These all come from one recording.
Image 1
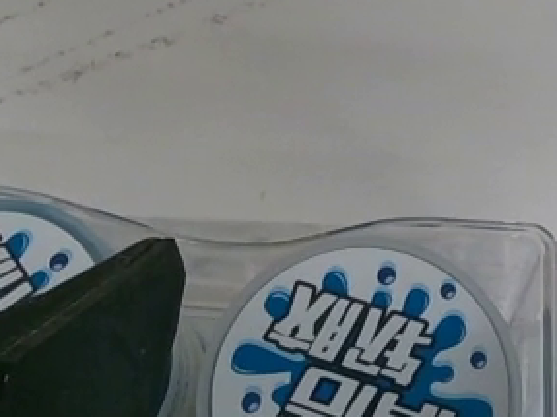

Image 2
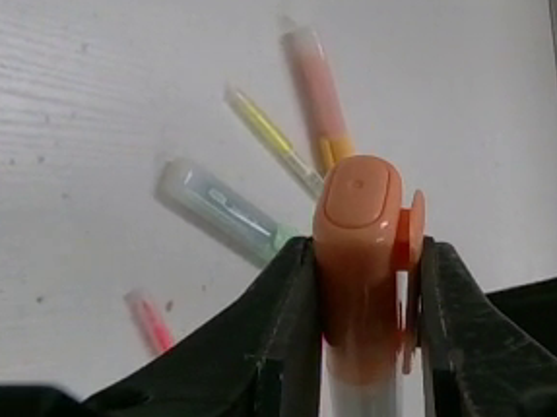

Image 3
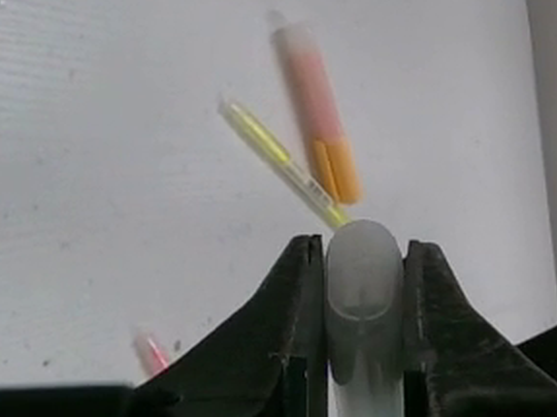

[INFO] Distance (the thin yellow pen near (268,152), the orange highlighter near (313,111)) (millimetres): 49
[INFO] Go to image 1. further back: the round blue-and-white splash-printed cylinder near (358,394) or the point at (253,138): point at (253,138)
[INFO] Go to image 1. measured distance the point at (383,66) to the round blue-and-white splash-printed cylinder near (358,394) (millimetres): 138
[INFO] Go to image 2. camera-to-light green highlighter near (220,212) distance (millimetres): 432
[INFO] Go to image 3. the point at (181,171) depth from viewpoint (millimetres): 392
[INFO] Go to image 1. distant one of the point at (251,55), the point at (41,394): point at (251,55)
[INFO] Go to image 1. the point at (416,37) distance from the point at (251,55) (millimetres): 57
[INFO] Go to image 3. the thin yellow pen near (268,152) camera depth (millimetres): 444
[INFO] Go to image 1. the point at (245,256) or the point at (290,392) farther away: point at (245,256)
